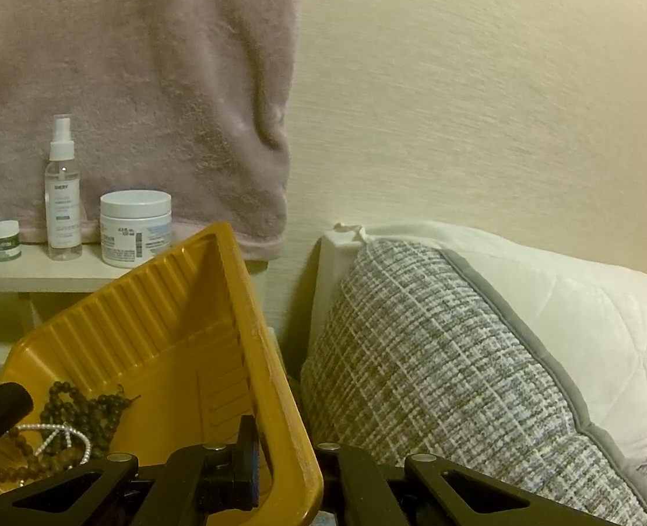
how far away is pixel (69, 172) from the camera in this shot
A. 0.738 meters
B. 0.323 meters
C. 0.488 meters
B

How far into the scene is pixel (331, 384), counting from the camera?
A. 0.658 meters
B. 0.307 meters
B

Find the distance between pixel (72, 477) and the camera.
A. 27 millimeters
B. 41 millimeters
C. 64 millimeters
C

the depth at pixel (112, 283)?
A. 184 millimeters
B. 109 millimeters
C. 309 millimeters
C

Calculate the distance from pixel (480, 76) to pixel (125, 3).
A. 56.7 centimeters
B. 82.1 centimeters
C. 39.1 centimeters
C

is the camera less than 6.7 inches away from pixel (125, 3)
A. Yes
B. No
B

